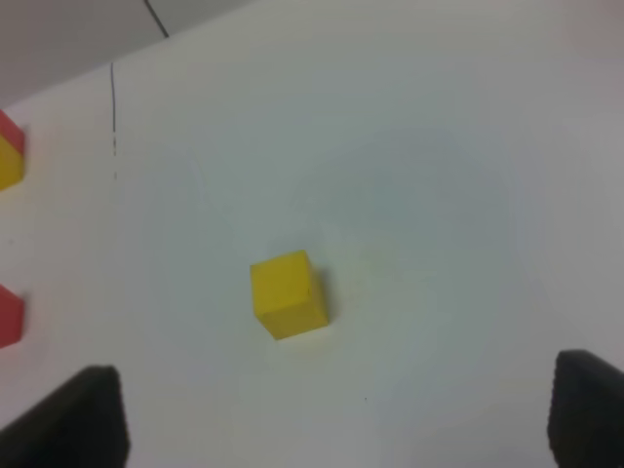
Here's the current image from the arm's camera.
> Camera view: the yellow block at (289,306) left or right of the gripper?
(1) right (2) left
(2)
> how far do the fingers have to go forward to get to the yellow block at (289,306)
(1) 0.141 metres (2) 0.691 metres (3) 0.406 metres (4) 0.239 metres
(4)
